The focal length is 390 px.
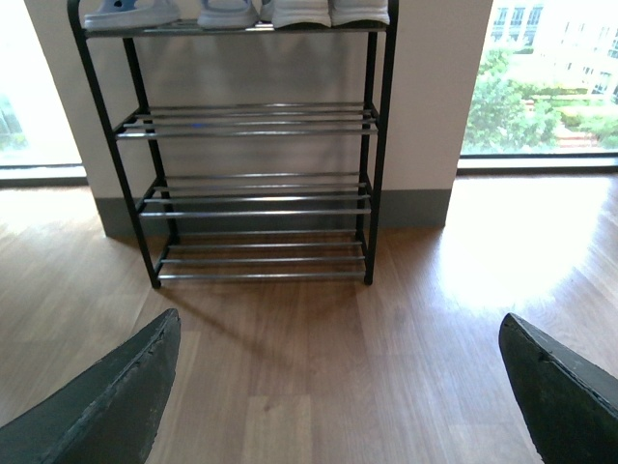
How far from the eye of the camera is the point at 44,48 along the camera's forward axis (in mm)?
802

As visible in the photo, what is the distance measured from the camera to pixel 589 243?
3.324 ft

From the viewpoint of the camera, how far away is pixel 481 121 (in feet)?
4.209

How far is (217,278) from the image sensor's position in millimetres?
904

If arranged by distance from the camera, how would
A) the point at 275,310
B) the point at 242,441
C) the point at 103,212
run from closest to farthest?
the point at 242,441
the point at 275,310
the point at 103,212

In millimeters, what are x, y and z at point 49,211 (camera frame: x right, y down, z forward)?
(-803, -78, 1179)

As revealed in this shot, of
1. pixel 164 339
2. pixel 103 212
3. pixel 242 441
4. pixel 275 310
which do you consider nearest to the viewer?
pixel 164 339

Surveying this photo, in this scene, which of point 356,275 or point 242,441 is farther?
point 356,275

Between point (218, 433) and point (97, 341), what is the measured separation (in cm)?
32.7

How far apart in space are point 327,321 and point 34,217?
3.181 ft

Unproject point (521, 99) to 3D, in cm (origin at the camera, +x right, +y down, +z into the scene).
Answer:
(69.9, -45.2, 125.4)

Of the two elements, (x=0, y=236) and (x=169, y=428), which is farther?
(x=0, y=236)

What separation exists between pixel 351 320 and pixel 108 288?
55.9 centimetres

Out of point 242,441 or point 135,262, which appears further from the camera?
point 135,262

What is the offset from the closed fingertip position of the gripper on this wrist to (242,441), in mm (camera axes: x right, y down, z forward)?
(-111, 294, 490)

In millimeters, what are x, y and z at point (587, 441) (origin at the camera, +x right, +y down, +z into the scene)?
(52, 38, 71)

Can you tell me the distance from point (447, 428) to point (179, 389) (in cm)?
45.0

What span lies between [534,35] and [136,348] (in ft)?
4.722

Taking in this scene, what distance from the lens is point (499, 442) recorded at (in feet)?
1.901

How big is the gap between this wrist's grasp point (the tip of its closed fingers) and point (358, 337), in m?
0.686

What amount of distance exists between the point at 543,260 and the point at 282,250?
25.90 inches

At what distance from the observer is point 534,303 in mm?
828

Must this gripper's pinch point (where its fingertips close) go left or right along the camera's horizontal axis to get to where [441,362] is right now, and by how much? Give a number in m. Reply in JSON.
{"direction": "right", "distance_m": 0.235}

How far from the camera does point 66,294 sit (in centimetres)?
86.2

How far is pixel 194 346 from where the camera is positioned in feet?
2.427

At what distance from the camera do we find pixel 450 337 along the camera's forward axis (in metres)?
0.751

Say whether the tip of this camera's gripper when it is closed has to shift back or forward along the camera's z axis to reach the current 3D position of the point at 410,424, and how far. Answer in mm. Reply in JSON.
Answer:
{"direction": "forward", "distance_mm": 506}
